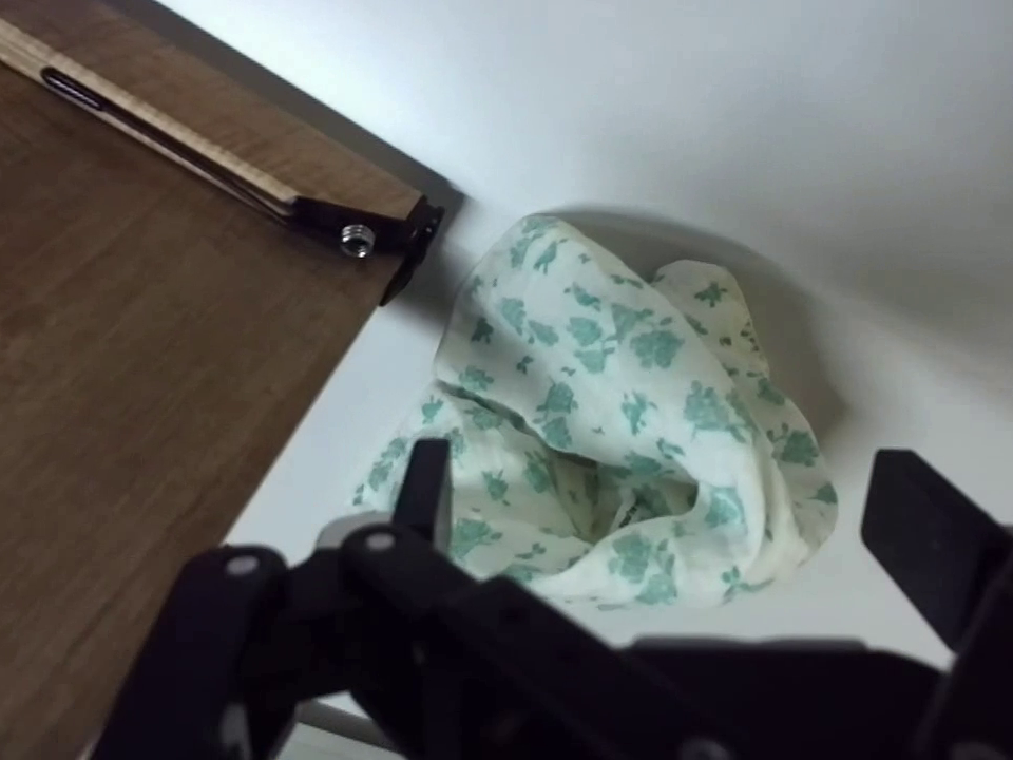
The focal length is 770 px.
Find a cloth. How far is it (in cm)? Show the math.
Pixel: (643, 489)
Opposite edges: (442, 339), (823, 540)
Apparent size = √((823 - 442)² + (540 - 339)²) = 431 px
Real size ≈ 16.0 cm
Depth = focal length × real size / apparent size = 770 × 16.0 / 431 = 28.6 cm
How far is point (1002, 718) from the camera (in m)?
0.07
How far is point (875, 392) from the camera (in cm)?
32.5
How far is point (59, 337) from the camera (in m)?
0.20
